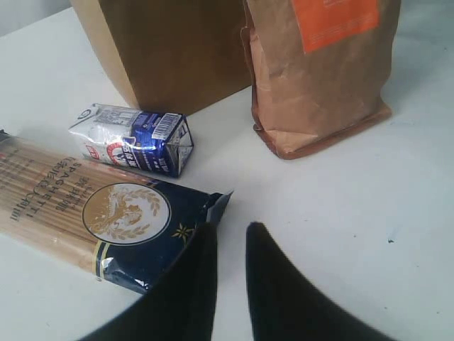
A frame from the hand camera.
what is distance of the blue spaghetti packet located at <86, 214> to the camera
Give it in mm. 267 mm
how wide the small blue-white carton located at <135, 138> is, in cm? 5.2 cm
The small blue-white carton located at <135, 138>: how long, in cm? 10.9 cm
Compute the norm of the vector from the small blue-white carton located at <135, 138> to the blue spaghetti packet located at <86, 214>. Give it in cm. 7.2 cm
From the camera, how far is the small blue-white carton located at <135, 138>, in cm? 29.5 cm
